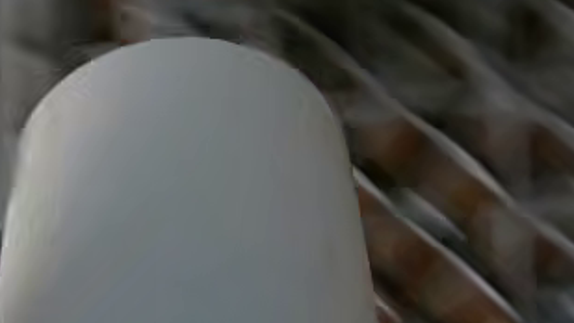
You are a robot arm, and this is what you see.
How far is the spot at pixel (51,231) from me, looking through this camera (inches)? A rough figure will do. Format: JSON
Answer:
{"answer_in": 3}
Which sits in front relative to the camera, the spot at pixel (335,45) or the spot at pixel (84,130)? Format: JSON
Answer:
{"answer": "spot at pixel (84,130)"}
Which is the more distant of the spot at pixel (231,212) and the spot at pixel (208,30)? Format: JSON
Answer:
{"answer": "spot at pixel (208,30)"}
